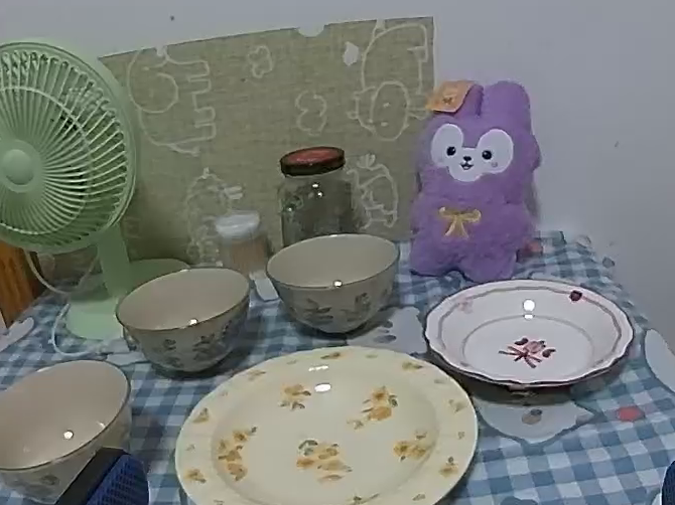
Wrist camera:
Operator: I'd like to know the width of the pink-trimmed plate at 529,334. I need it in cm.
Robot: 17.6
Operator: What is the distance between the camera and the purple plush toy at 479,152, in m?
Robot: 0.651
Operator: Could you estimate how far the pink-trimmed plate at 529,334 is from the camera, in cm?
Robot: 55.5
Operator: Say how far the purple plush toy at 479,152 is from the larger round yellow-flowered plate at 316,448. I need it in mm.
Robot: 365
